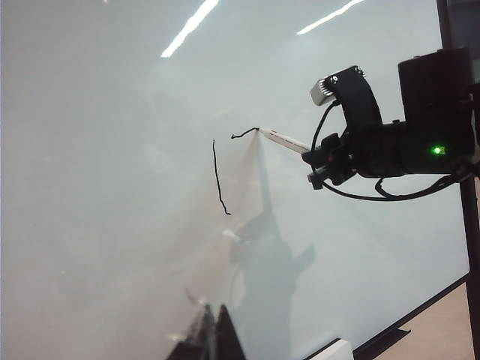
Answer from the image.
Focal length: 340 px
| forward gap from the gripper tips along the approach axis to the whiteboard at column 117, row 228 (millimeters) | 306 |
| the whiteboard left-right relation to gripper | left |
